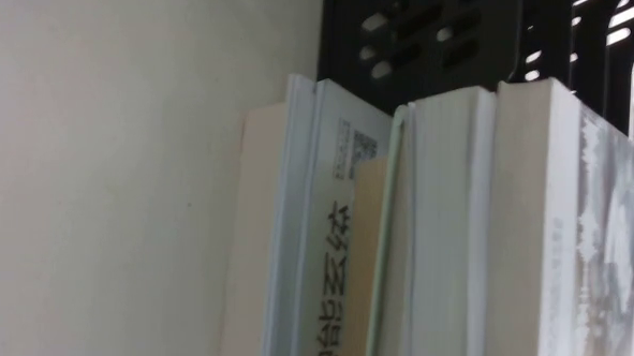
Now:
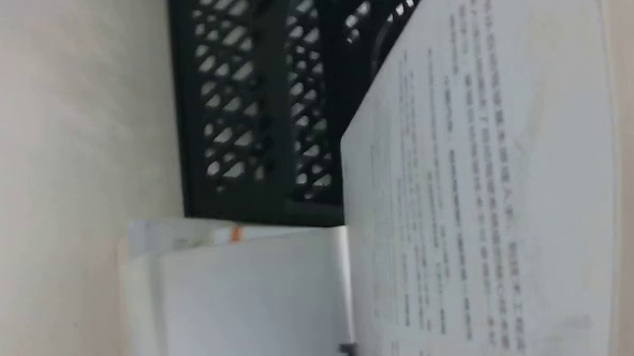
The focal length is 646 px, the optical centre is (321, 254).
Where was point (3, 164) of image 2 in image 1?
out of view
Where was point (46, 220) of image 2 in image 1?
[182, 55]
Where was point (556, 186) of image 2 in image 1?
out of view
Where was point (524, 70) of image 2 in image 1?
out of view
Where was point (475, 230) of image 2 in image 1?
out of view
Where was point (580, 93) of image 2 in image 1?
out of view
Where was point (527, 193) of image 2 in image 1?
out of view
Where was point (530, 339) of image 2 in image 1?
out of view
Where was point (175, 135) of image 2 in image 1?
[326, 2]
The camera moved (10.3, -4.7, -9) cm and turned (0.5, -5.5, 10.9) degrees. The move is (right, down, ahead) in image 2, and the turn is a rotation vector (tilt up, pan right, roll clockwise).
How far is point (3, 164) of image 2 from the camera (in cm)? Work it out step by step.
In image 1: out of view, so can't triangulate
Depth ≈ 33.6 cm
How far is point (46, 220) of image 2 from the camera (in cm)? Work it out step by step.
In image 1: (182, 55)
Lens distortion: small
With the camera's turn undone = (182, 55) rotated by (-0.5, 5.5, -10.9) degrees = (212, 88)
Shift in x = 212 - 46 = 166 px
Pixels from centre = 212 - 321 = -109 px
Depth = (focal length · move right - pixels from centre · move ahead) / shift = (646 · 10.3 - (-109) · (-9)) / 166 = (6653.8 - 981) / 166 = 5672.8 / 166 = 34.2 cm
